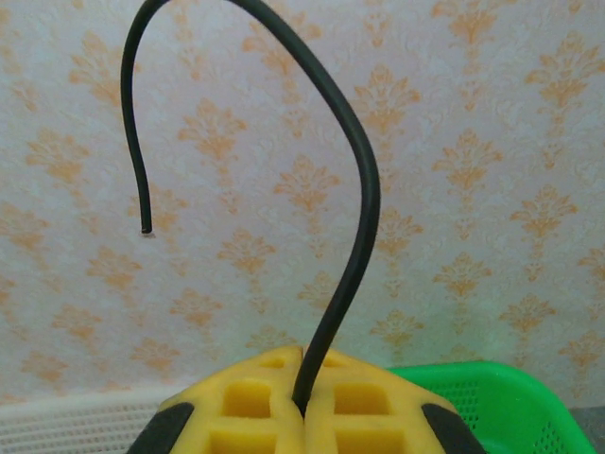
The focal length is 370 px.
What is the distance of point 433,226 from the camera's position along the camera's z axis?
1.152ft

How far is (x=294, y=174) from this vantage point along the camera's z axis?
33.0cm

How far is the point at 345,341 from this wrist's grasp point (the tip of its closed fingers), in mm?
347

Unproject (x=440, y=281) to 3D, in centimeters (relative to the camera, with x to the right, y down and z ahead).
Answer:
(13.8, 5.9, 38.1)

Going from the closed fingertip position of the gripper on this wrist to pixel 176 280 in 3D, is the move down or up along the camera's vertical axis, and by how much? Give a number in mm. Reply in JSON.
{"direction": "down", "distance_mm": 24}

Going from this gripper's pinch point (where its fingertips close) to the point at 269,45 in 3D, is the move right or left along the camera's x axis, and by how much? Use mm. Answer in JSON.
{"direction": "left", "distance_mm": 28}

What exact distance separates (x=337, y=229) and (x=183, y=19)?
0.704ft

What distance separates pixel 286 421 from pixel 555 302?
1.408 feet

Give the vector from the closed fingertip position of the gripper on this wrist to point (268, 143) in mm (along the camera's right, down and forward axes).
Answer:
(-32, -104, 224)

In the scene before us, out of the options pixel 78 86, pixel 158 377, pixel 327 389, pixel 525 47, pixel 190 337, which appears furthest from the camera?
pixel 158 377

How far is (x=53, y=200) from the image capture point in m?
0.345

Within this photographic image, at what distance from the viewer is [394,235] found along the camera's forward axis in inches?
14.04

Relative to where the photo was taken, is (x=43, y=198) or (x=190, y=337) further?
(x=190, y=337)

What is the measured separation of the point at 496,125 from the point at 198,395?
0.318 m

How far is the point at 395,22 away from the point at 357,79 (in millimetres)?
48

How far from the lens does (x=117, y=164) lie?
1.075 ft

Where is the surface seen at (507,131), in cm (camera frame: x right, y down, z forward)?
(16.8, -7.7, 30.7)

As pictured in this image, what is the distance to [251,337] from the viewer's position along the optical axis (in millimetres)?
422

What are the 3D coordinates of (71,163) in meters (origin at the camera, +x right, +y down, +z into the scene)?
(-0.210, -0.054, 0.328)

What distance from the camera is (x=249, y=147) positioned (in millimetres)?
319

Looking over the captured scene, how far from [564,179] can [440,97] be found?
0.459 ft

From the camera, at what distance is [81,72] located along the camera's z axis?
0.292 metres

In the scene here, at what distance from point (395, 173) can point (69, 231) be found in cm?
31.8

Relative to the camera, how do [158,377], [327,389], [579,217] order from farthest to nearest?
[158,377], [579,217], [327,389]

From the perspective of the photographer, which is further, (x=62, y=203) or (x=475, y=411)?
(x=475, y=411)

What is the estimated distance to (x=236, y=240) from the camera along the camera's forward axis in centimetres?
36.3
